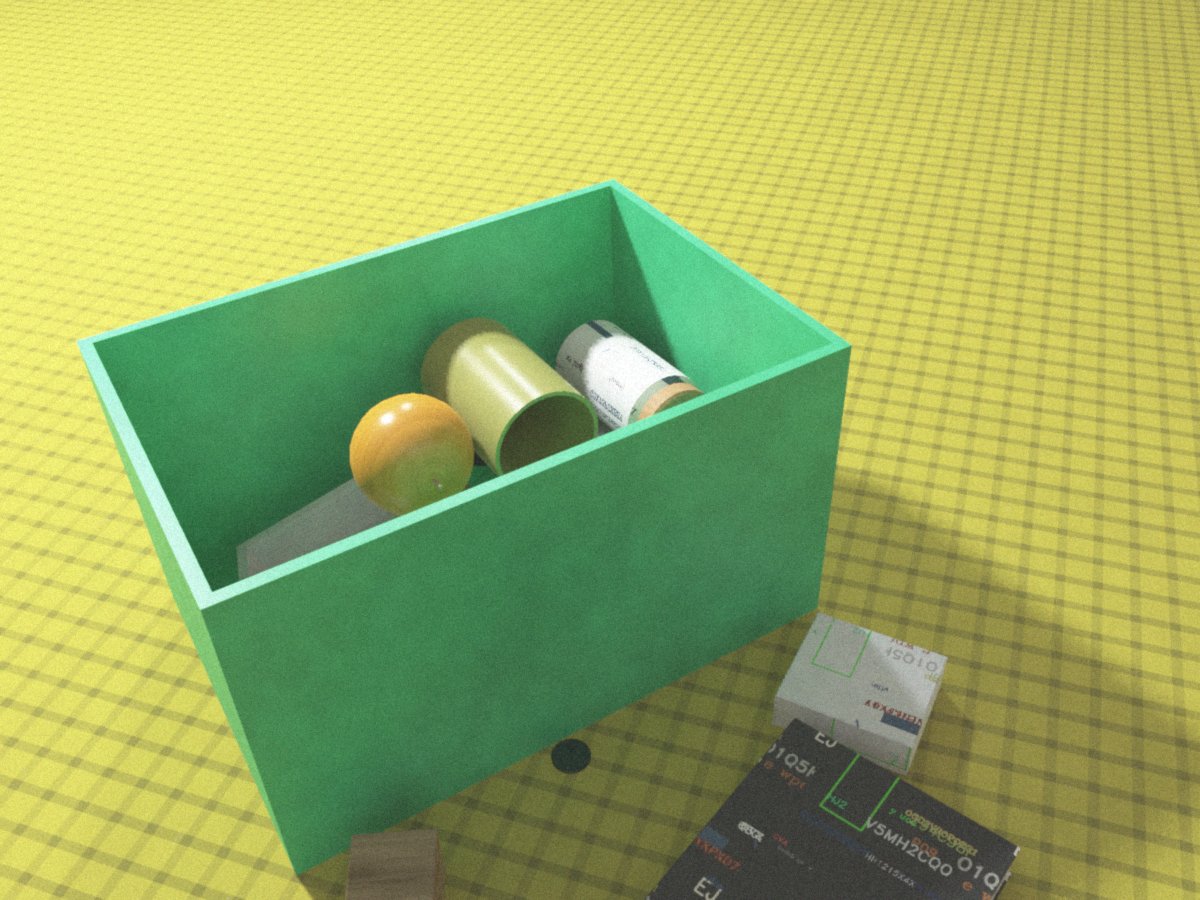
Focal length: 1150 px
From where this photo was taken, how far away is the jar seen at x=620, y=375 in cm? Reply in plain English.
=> The distance from the camera to the jar seen at x=620, y=375 is 78.4 cm.
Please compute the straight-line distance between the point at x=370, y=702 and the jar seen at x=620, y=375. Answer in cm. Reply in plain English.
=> The distance from the point at x=370, y=702 to the jar seen at x=620, y=375 is 28.9 cm.
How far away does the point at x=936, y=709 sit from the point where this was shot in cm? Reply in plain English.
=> The z-distance from the camera to the point at x=936, y=709 is 73.1 cm.
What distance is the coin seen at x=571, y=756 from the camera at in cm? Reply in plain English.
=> The distance from the camera to the coin seen at x=571, y=756 is 70.9 cm.
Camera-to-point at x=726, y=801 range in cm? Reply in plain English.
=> Along the camera's viewing axis, the point at x=726, y=801 is 65.4 cm out.
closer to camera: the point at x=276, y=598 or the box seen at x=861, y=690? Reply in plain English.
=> Between the point at x=276, y=598 and the box seen at x=861, y=690, the lens is nearest to the point at x=276, y=598.
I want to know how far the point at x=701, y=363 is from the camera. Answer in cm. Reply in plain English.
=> Looking through the camera, the point at x=701, y=363 is about 80.6 cm away.
